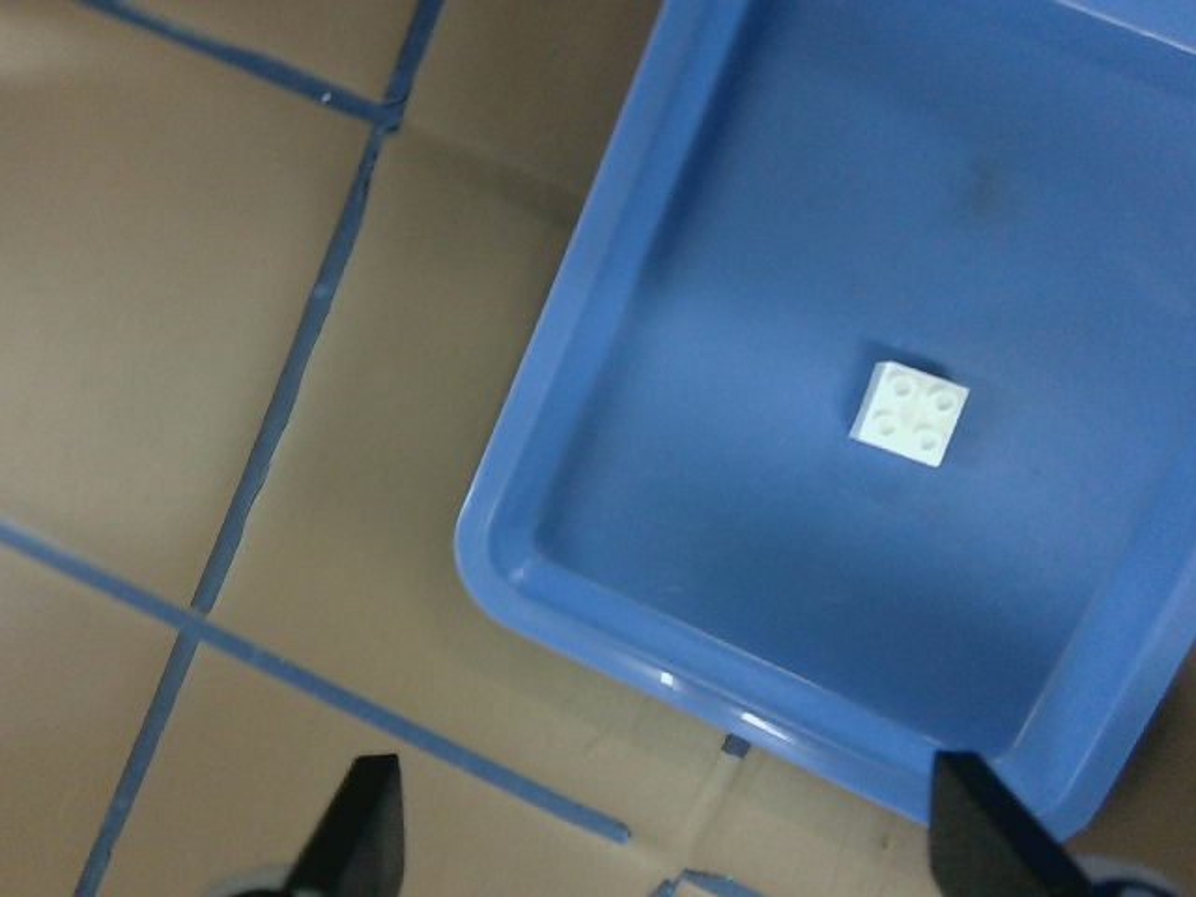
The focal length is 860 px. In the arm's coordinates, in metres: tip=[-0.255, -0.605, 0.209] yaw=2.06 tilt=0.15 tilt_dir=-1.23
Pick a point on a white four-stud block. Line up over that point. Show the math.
White four-stud block: pixel (907, 419)
Spot straight below the gripper: (704, 542)
Gap right in the picture ≈ 0.081 m
Gap up in the picture ≈ 0.053 m
Picture right, in the arm's axes = (cos(yaw), sin(yaw)) = (cos(2.06), sin(2.06)) = (-0.470, 0.883)
Picture up, in the arm's axes = (-sin(yaw), cos(yaw)) = (-0.883, -0.470)
Move = gap right × picture right + gap up × picture up = 0.081 × (-0.470, 0.883) + 0.053 × (-0.883, -0.470) = (-0.085, 0.047) m
Goal = tip + move = (-0.255, -0.605) + (-0.085, 0.047) = (-0.340, -0.558) m
Length of the move = √((-0.085)² + 0.047²) = 0.097 m
Lined up to begin with (within 0.02 m)? 0.097 ≥ 0.02, so no
